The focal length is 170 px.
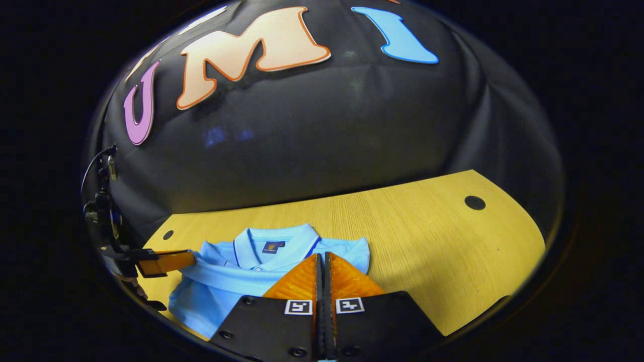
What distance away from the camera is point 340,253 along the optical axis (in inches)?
8.86

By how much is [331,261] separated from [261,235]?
21.9 cm

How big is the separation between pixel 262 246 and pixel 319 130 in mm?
274

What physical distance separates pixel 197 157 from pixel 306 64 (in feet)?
1.096

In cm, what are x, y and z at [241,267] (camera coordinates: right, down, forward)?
(-13.8, 15.9, 21.5)

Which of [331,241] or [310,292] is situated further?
[331,241]

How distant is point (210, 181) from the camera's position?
33.3cm

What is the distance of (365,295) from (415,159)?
0.371m

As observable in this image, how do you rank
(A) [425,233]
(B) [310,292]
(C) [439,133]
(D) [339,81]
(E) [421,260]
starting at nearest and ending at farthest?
(B) [310,292] → (E) [421,260] → (A) [425,233] → (D) [339,81] → (C) [439,133]

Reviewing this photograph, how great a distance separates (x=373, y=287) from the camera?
0.080m

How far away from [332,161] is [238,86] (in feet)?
0.886

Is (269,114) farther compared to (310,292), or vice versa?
(269,114)

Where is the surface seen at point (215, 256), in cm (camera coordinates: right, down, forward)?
(-21.3, 16.1, 23.6)

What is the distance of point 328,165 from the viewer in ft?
1.102

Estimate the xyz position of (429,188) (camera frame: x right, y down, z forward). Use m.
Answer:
(0.252, 0.010, 0.318)

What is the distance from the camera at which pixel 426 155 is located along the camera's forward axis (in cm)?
34.1

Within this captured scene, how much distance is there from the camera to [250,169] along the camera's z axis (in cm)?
32.6

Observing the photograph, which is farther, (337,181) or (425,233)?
(337,181)

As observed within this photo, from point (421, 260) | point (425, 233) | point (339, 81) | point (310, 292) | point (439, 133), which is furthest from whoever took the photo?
point (439, 133)

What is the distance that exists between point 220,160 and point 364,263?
35.9 cm

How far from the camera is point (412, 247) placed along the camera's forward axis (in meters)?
0.200

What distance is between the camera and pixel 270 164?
0.325 m

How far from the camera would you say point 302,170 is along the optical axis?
0.339 m
